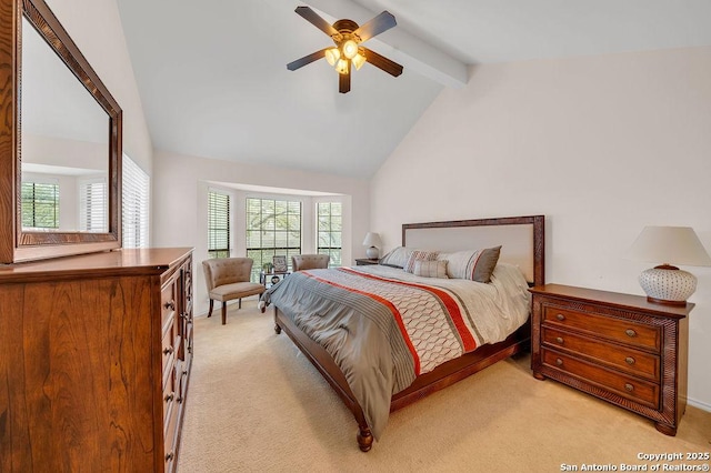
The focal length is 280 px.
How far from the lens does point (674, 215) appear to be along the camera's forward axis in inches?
84.0

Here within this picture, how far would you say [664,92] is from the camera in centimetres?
219

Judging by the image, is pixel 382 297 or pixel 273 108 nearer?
pixel 382 297

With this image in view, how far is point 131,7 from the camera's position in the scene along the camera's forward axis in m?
2.25

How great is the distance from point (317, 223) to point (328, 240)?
1.33 ft

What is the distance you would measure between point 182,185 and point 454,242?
3.78 metres

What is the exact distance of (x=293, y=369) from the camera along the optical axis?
2590 mm

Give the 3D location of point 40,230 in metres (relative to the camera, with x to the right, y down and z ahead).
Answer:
(-1.27, -0.02, 1.13)

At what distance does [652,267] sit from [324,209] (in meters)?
4.58

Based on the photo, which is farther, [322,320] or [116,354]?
[322,320]

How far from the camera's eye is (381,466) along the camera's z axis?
152cm

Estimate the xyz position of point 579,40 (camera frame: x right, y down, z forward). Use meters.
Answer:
(1.86, -1.63, 2.34)

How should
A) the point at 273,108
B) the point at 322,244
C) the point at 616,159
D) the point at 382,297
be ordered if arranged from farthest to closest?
the point at 322,244
the point at 273,108
the point at 616,159
the point at 382,297

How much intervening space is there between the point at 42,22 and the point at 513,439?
315 cm

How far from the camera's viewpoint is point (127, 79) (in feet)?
8.09

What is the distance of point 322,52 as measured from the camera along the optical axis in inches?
87.9

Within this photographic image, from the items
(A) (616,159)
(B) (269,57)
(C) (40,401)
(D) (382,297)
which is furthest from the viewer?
(B) (269,57)

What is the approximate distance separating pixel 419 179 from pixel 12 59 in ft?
13.3

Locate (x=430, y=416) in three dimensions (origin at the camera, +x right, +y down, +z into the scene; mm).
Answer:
(516, 1242, 1933)

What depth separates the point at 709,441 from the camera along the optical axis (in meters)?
1.71

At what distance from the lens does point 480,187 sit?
3516 mm

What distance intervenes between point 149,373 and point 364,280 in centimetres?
198
